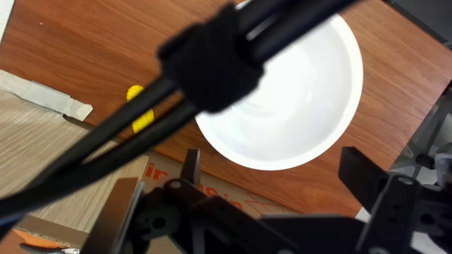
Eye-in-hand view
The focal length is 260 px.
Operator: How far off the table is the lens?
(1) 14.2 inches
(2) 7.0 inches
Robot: 1
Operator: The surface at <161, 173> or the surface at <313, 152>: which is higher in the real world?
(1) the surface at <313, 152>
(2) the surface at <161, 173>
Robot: 1
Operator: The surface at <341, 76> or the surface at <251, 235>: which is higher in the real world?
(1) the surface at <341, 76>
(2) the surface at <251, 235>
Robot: 2
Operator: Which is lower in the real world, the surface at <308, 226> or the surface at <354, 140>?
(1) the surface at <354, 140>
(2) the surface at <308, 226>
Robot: 1
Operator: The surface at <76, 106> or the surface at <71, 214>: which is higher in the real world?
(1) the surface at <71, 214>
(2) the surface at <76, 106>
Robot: 1
